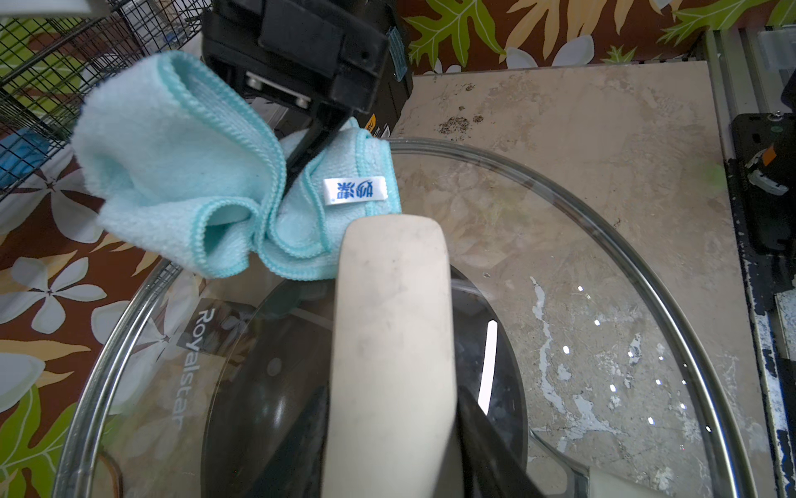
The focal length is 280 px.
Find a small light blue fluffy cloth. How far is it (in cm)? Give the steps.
Location: (180, 156)
Opposite edges: (196, 272), (258, 116)
Apparent span = √((258 − 196)² + (272 − 116)²) = 168 px
Real span ≈ 6.6 cm
Distance from the camera = focal length × real span ÷ apparent span = 280 × 6.6 ÷ 168 = 11.0 cm
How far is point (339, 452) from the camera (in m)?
0.073
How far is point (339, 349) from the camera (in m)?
0.084
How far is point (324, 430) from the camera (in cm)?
7.9
